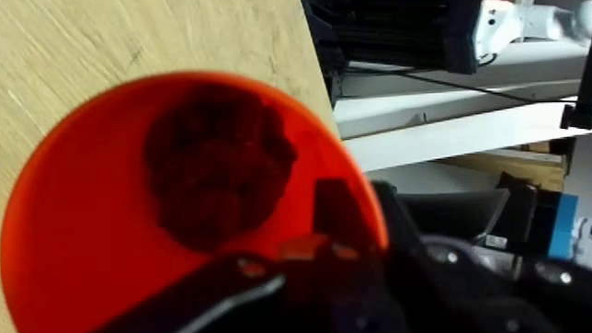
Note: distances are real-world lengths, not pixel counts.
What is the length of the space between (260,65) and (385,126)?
1967 millimetres

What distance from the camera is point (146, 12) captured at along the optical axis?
0.390m

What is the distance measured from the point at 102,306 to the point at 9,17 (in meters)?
0.177

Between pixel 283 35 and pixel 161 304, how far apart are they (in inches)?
18.35

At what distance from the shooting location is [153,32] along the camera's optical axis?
1.313ft

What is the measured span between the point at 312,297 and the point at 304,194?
76 mm

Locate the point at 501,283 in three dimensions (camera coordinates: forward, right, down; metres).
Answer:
(0.125, 0.036, 0.021)

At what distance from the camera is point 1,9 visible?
293 mm

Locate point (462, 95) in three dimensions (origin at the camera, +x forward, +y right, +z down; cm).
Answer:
(234.6, 55.3, -24.0)

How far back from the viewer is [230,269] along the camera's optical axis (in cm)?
11.8

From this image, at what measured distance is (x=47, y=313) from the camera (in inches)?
6.56

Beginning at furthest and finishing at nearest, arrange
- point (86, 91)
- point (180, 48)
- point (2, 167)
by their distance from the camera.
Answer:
point (180, 48) → point (86, 91) → point (2, 167)

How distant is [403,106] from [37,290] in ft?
7.443

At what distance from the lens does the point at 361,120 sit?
7.993 ft

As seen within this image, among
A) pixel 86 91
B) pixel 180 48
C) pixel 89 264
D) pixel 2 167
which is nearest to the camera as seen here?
pixel 89 264

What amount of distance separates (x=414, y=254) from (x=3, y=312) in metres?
0.254

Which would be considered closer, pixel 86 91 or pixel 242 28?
pixel 86 91

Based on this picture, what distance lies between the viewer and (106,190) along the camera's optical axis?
185mm

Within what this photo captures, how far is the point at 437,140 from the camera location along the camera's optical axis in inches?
95.44

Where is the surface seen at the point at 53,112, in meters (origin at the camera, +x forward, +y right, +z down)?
(0.331, -0.123, -0.027)

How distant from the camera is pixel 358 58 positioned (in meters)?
2.020

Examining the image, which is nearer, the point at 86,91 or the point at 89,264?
the point at 89,264
